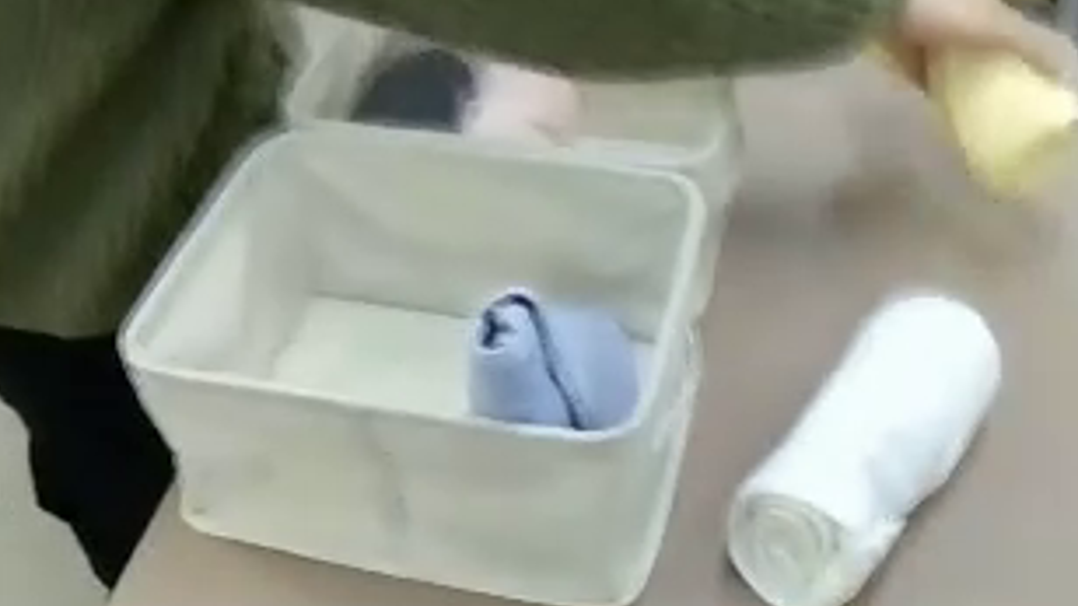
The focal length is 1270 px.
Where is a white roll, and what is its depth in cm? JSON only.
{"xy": [887, 425], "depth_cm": 66.9}
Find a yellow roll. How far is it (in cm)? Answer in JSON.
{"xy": [1013, 120], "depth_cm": 80.5}
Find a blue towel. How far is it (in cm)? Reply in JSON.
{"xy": [554, 366], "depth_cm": 60.3}
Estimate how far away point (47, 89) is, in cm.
70.4
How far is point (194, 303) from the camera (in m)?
0.71
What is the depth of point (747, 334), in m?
0.83
